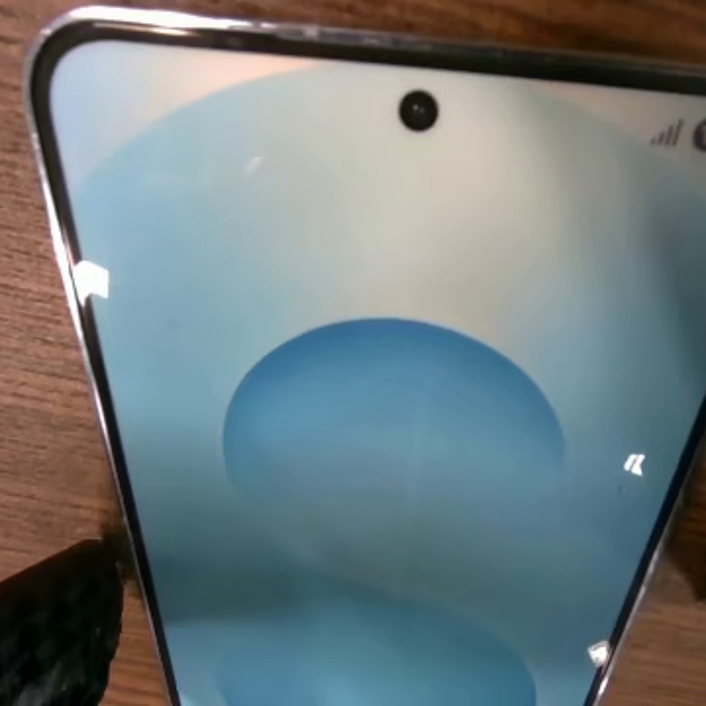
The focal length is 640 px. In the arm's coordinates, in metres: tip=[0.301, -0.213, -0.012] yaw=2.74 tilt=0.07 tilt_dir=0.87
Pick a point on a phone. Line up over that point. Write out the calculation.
Phone: pixel (420, 246)
Where the gripper would land: (422, 580)
Error right in the picture ≈ -0.001 m
Error up in the picture ≈ 0.053 m
Picture right, in the arm's axes = (cos(yaw), sin(yaw)) = (cos(2.74), sin(2.74)) = (-0.920, 0.391)
Picture up, in the arm's axes = (-sin(yaw), cos(yaw)) = (-0.391, -0.920)
Move = error right · picture right + error up · picture up = -0.001 · (-0.920, 0.391) + 0.053 · (-0.391, -0.920) = (-0.020, -0.049) m
New position = tip + move = (0.301, -0.213) + (-0.020, -0.049) = (0.281, -0.262) m
Distance to move = √((-0.020)² + (-0.049)²) = 0.053 m
Lined up already (within 0.02 m)? 0.053 ≥ 0.02, so no
